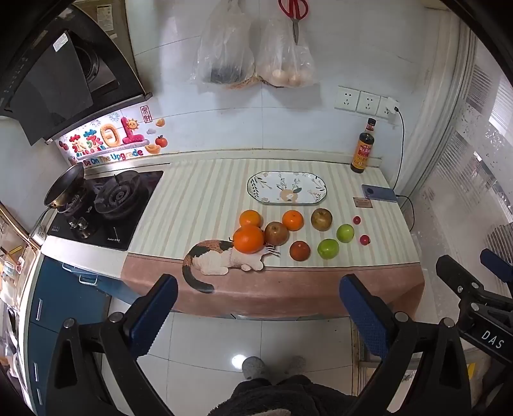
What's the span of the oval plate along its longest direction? 27.8 centimetres.
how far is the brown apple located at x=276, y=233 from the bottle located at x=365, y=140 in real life 50.2 centimetres.
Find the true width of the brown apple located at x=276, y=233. 6.7 centimetres.
